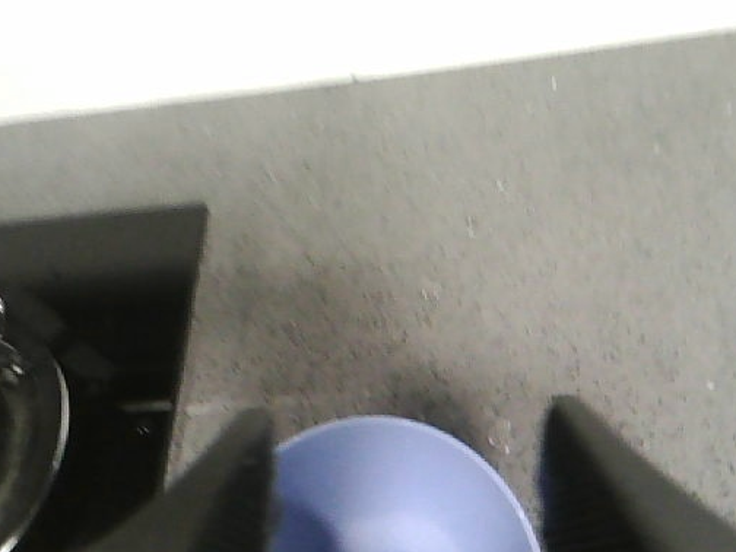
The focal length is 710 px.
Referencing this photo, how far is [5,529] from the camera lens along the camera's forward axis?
1.306ft

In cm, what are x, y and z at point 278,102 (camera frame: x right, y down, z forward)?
(-6.8, -13.1, 54.3)

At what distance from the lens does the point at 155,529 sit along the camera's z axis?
0.080 m

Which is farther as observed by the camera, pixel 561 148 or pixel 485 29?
pixel 485 29

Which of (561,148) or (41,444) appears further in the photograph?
(561,148)

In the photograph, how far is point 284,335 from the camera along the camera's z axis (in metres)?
0.440

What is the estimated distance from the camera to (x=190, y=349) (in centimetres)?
44.9

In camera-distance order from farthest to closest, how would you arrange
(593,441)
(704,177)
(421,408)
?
(704,177)
(421,408)
(593,441)

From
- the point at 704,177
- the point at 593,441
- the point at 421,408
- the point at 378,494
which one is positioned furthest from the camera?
the point at 704,177

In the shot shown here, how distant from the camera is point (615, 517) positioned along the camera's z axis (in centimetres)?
8.1

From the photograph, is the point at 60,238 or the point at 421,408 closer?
the point at 421,408

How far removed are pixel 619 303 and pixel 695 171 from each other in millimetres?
109

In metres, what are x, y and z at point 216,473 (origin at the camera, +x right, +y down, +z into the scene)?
(-0.019, 0.025, 0.091)

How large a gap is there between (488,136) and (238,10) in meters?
0.191

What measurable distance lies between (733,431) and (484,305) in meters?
0.147

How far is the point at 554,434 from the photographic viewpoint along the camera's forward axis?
105 mm

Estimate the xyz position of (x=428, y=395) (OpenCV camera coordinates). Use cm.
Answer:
(3.4, 6.7, 40.0)

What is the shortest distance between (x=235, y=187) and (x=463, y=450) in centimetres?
27.7

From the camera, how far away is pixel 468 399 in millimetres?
394

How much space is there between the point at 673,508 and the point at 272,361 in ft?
1.202

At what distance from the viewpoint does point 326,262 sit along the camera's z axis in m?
0.462

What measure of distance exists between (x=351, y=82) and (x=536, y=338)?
25.1 cm

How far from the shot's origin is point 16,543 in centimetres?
39.6
